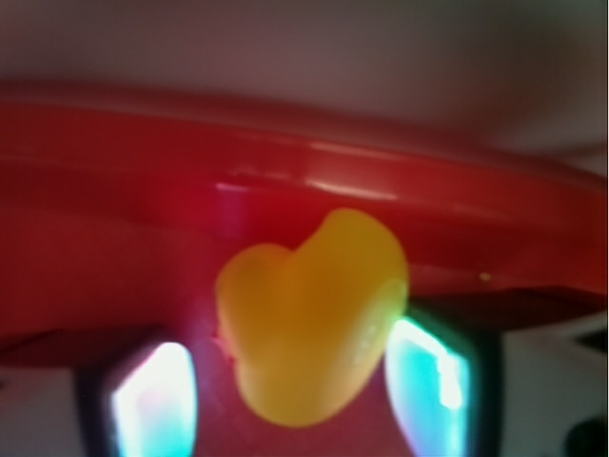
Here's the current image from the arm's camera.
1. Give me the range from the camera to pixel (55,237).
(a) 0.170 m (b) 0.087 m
b
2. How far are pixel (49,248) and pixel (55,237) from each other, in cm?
0.3 cm
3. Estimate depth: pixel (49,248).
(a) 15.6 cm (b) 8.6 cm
b
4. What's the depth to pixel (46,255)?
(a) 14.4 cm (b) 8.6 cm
b
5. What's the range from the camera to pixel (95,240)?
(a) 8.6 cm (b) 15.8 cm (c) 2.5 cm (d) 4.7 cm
a
